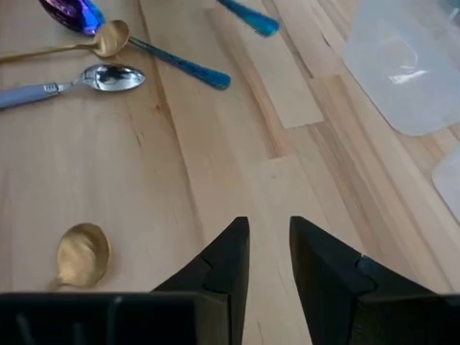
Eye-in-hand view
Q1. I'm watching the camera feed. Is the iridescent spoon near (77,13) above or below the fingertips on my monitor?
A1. above

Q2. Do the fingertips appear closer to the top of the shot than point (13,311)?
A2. yes

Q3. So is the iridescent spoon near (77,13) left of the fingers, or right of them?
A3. left

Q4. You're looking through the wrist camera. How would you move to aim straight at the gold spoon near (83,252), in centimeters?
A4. left: 11.1; down: 5.8

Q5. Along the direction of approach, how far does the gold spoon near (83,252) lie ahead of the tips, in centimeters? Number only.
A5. 6.9

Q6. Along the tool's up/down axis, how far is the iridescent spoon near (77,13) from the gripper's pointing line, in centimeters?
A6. up: 9.4

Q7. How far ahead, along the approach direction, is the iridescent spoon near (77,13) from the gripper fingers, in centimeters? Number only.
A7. 21.9

